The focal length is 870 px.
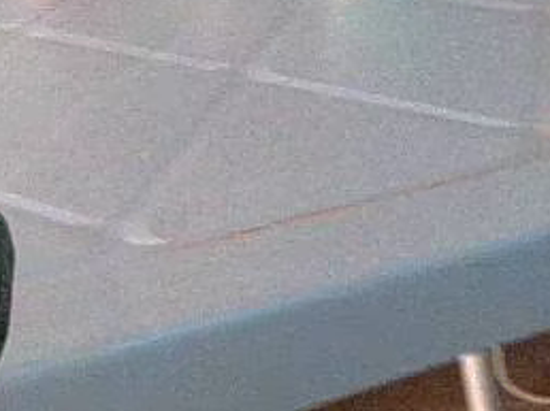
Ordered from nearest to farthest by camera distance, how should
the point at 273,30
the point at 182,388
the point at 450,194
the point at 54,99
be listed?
1. the point at 182,388
2. the point at 450,194
3. the point at 54,99
4. the point at 273,30

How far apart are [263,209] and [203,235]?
0.071 feet

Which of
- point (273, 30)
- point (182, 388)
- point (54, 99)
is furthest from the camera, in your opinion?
point (273, 30)

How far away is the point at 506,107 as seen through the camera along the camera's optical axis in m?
0.315

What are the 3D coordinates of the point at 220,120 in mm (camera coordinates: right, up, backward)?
(-20, 31, -311)

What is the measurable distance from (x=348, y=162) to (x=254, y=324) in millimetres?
73

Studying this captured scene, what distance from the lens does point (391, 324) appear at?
0.252 metres

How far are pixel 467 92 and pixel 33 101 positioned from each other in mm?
165

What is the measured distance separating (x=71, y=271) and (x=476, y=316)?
0.120 m

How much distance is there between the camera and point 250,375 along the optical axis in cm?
23.9

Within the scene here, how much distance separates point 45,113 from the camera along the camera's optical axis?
1.042 ft

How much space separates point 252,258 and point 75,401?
6.1cm

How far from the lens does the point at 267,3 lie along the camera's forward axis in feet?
1.335

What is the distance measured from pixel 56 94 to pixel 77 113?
21 millimetres

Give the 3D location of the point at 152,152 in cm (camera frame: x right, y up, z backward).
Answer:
(-4.2, 1.8, -29.2)

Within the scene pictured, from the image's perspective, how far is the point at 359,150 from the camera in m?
0.292

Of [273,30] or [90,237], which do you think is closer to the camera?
[90,237]

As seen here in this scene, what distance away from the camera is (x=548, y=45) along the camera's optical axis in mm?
357

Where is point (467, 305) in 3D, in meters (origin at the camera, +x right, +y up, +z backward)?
(0.057, -0.030, -0.260)

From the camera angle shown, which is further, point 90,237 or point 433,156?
point 433,156

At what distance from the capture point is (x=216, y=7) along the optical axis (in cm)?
40.7

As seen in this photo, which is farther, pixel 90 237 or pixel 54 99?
pixel 54 99

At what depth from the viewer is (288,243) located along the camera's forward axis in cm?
24.7
